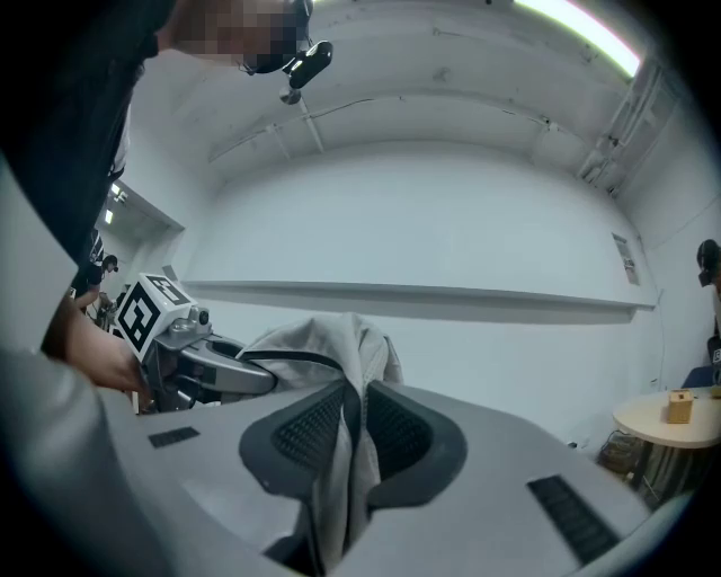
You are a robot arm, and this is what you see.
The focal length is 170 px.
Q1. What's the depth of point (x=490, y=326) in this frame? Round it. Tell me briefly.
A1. Point (x=490, y=326) appears at a camera distance of 85 cm.

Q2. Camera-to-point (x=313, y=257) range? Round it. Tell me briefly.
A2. Judging by eye, point (x=313, y=257) is 103 cm from the camera.

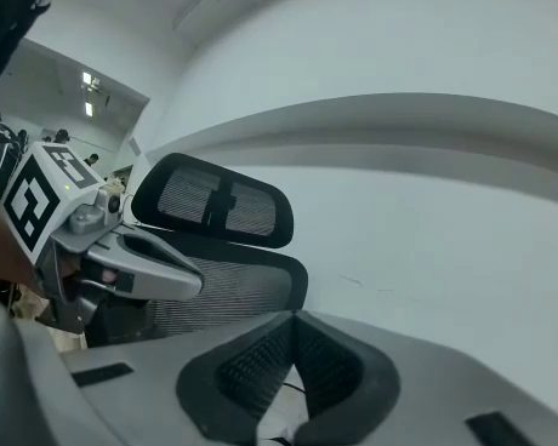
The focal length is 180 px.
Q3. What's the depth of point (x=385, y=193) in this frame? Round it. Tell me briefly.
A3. Point (x=385, y=193) appears at a camera distance of 46 cm.

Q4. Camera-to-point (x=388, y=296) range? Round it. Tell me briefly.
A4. Judging by eye, point (x=388, y=296) is 42 cm from the camera.

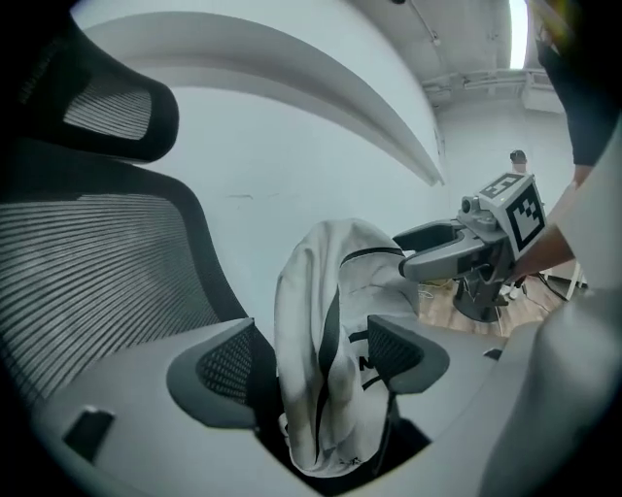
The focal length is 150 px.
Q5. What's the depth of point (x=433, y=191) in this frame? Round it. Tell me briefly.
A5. Point (x=433, y=191) appears at a camera distance of 177 cm.

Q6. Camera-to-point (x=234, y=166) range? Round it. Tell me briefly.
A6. Judging by eye, point (x=234, y=166) is 34 cm from the camera.

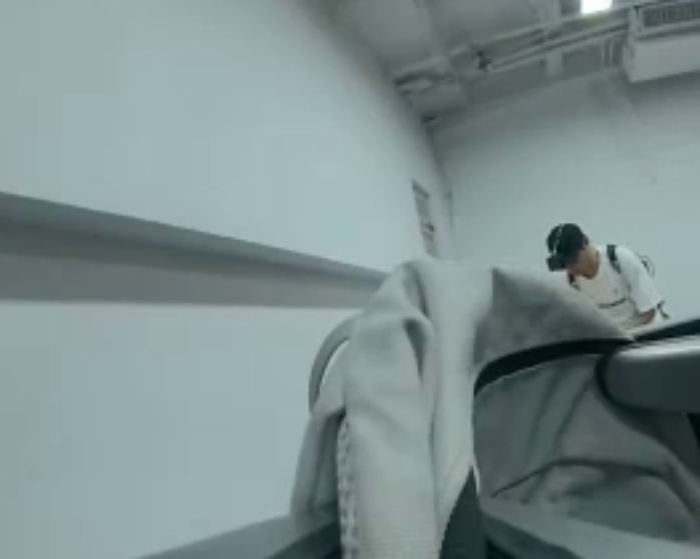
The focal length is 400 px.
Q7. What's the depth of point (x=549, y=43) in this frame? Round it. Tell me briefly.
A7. Point (x=549, y=43) appears at a camera distance of 241 cm.

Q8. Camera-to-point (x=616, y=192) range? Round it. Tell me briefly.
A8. Judging by eye, point (x=616, y=192) is 266 cm from the camera.

